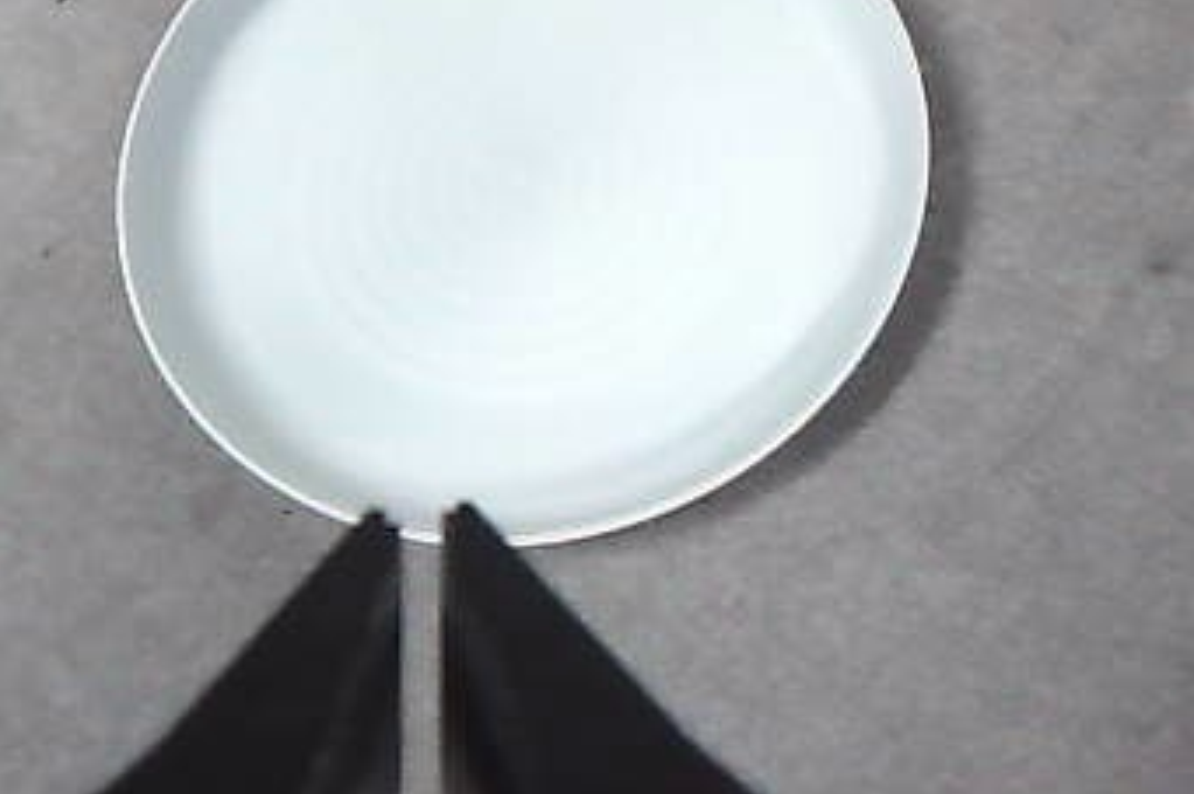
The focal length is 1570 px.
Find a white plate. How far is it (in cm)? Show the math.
Position in the image: (530, 148)
Edge pixels: (120, 180), (926, 180)
Apparent size = 926 − 120 = 806 px
Physical size ≈ 18.4 cm
Distance from the camera = focal length × physical size ÷ apparent size = 1570 × 18.4 ÷ 806 = 35.8 cm
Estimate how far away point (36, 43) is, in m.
0.422
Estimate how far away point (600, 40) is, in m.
0.381
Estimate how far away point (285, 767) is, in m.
0.083
